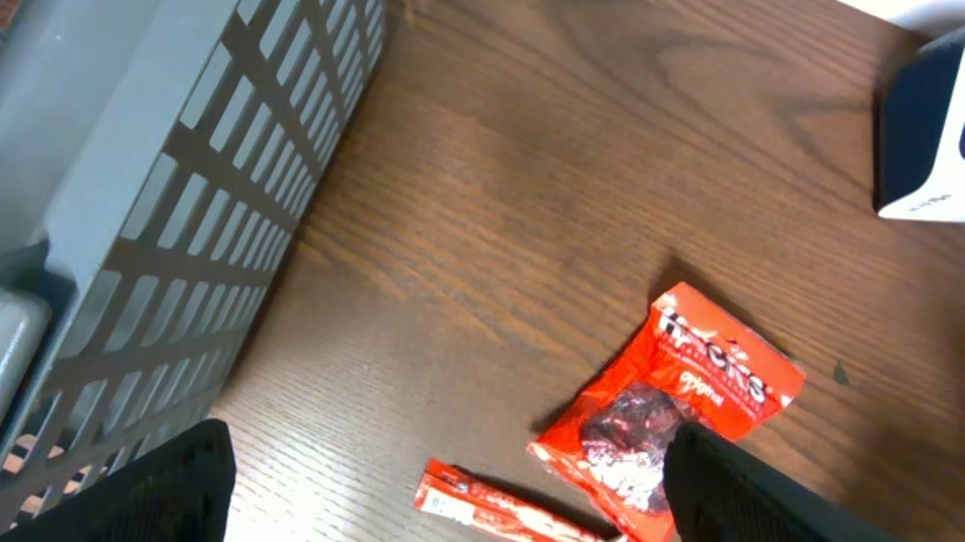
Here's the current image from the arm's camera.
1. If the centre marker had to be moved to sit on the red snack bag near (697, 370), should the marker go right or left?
right
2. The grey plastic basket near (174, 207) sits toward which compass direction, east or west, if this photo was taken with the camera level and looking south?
east
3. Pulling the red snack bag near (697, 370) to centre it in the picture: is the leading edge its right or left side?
left
